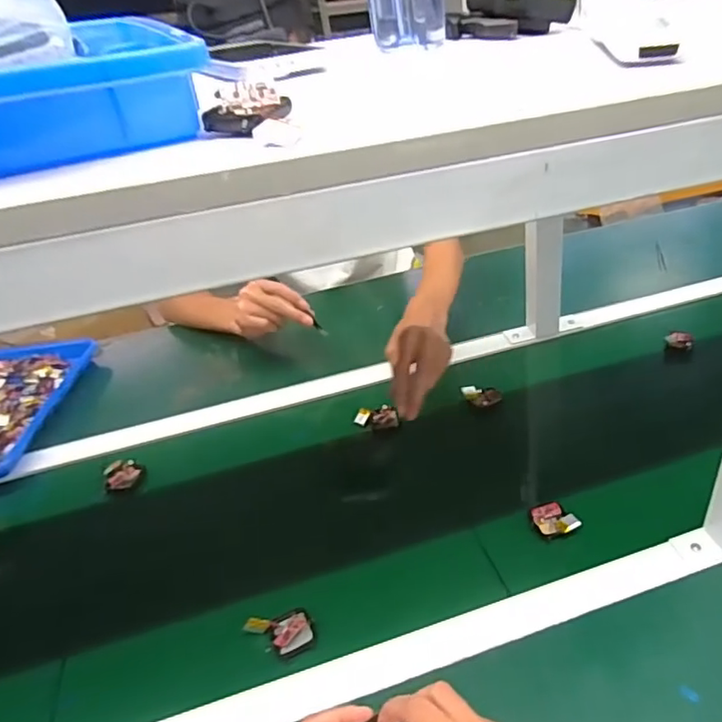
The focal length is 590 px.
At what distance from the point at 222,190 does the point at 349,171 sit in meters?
0.06

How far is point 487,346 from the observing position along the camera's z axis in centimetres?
88.6

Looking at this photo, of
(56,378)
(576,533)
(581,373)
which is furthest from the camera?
(56,378)

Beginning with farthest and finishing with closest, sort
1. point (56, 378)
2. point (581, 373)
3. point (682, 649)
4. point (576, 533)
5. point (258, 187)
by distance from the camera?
point (56, 378) > point (581, 373) > point (576, 533) > point (682, 649) > point (258, 187)

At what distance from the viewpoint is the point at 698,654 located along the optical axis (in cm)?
42.3

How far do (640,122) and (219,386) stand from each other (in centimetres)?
69.7

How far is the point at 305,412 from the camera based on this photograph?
991mm

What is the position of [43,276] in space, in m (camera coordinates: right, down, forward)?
(-0.140, -0.036, 0.304)

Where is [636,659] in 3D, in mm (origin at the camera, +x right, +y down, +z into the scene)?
(231, 249, 436)

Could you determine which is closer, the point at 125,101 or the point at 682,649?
the point at 125,101

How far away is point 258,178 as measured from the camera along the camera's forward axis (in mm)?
298

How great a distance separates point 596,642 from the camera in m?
0.45

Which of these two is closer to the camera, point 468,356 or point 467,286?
point 468,356

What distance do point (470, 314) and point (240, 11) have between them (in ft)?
1.81

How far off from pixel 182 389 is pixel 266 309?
0.562 feet

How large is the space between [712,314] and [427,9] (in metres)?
0.55

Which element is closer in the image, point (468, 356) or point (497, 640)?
point (497, 640)

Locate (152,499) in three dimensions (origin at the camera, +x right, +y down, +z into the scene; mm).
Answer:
(-243, 173, 756)

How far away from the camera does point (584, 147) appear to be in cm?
31.5

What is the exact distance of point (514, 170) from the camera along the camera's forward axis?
31.2 centimetres

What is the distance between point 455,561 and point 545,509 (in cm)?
11.2

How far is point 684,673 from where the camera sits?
1.368 feet

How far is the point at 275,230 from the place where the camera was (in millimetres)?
320
